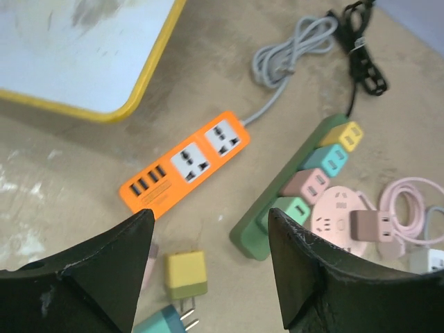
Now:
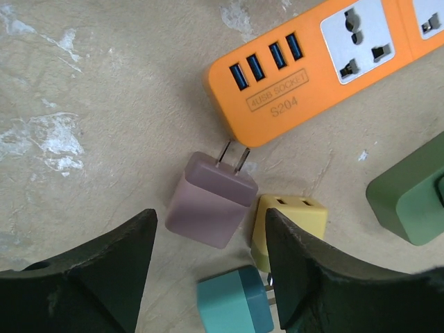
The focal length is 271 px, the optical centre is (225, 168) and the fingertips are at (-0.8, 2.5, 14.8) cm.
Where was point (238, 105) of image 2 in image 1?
[138, 203]
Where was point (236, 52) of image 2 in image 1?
[132, 178]
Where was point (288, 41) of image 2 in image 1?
[157, 169]
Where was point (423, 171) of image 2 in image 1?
[251, 217]
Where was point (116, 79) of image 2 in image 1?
[66, 203]
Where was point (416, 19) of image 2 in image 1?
[215, 150]
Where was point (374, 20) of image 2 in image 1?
[196, 153]
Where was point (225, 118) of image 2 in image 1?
[132, 211]
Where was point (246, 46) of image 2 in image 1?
[136, 175]
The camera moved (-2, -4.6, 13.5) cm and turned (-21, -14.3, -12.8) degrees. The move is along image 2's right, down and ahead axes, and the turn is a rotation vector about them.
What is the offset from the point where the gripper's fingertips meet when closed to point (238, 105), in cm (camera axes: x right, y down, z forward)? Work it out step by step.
Match in image 1: (138, 203)
Lens distortion: small, but the parallax is too slight for a reliable depth
Depth by eye: about 13.5 cm
Right of the camera = (x - centre x) * depth / focal length = (238 - 225) * 13.5 / 271 = 0.6 cm
Down from the camera = (y - centre y) * depth / focal length = (105 - 168) * 13.5 / 271 = -3.1 cm
Offset = (right, down, depth) - fingertips = (0.6, -3.1, 13.5) - (-0.8, 2.5, 14.8) = (1.4, -5.6, -1.3) cm
Between the fingers? no
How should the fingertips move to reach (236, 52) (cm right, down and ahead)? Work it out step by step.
Match in image 1: (132, 178)
Lens distortion: small, but the parallax is too slight for a reliable depth
Depth by eye: about 12.8 cm
Right of the camera = (x - centre x) * depth / focal length = (236 - 225) * 12.8 / 271 = 0.5 cm
Down from the camera = (y - centre y) * depth / focal length = (52 - 168) * 12.8 / 271 = -5.5 cm
Offset = (right, down, depth) - fingertips = (0.5, -5.5, 12.8) - (-0.8, 2.5, 14.8) = (1.3, -8.0, -2.0) cm
Between the fingers? no
